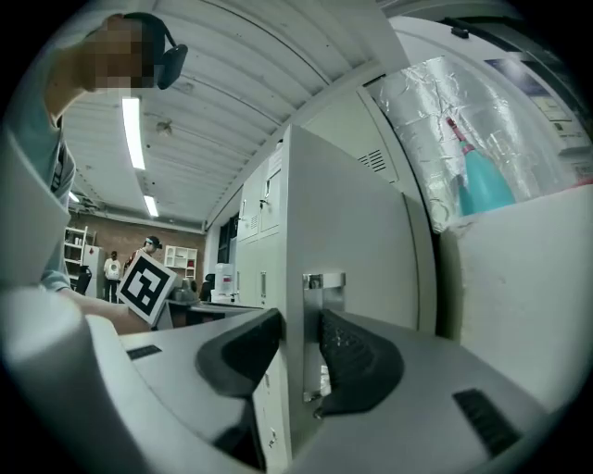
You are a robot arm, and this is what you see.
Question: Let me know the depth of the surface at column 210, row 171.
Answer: Looking through the camera, the surface at column 210, row 171 is about 2.17m away.

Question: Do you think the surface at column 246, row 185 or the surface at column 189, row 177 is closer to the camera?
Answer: Of the surface at column 246, row 185 and the surface at column 189, row 177, the camera is closer to the surface at column 246, row 185.

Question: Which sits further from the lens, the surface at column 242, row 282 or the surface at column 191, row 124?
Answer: For the surface at column 191, row 124 versus the surface at column 242, row 282, the deeper object is the surface at column 191, row 124.

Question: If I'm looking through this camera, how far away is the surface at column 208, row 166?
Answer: Relative to the camera, the surface at column 208, row 166 sits at a depth of 2.02m.

